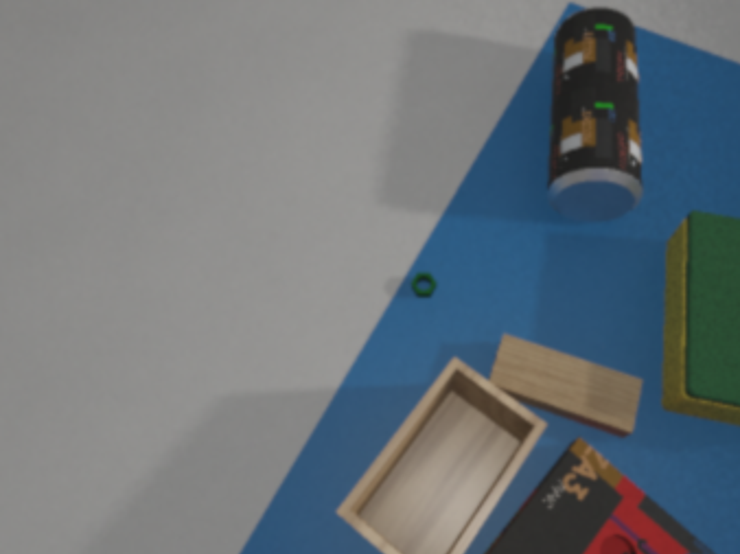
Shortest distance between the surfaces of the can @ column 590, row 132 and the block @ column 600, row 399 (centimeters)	8.5
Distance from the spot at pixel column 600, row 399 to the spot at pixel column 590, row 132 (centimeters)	14.6
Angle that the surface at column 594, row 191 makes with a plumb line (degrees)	1
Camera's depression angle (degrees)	65
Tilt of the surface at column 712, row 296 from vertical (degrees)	90
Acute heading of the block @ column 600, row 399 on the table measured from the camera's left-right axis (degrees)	22
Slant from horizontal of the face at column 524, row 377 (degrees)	0
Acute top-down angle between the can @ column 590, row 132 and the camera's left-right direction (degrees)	80
